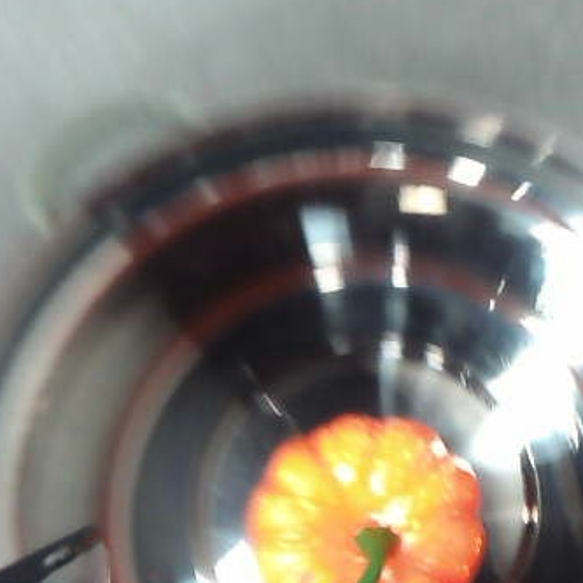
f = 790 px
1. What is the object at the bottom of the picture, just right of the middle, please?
A small toy-like orange pumpkin
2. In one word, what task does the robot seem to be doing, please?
Grasping
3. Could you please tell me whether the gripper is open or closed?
Can't tell from this view
4. how much further forward from the fingertips to the orange pumpkin at [366, 531]
[millimetres]
Roughly 93 mm.
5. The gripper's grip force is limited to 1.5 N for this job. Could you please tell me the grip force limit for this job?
The grip force limit is 1.5 N.
